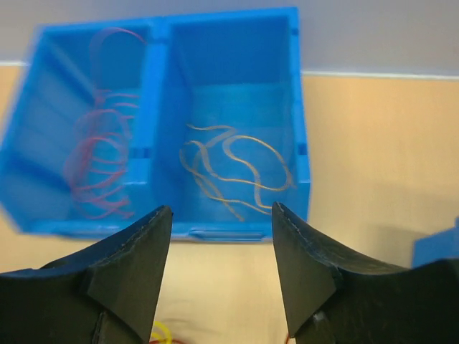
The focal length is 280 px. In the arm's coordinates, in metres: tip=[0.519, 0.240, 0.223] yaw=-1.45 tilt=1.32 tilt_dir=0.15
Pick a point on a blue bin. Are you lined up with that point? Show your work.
Blue bin: pixel (208, 72)
Going straight down, the gripper lands at: (246, 262)
Offset right in the image ≈ -0.040 m
Offset up in the image ≈ 0.239 m
Image right, in the arm's axes = (cos(yaw), sin(yaw)) = (cos(-1.45), sin(-1.45)) = (0.121, -0.993)
Image up, in the arm's axes = (-sin(yaw), cos(yaw)) = (0.993, 0.121)
Move = offset right * image right + offset up * image up = -0.040 * (0.121, -0.993) + 0.239 * (0.993, 0.121) = (0.232, 0.069) m
New position = tip + move = (0.519, 0.240) + (0.232, 0.069) = (0.751, 0.309) m
Length of the move = sqrt(0.232^2 + 0.069^2) = 0.242 m
Lined up (within 0.02 m)? 0.242 >= 0.02, so no
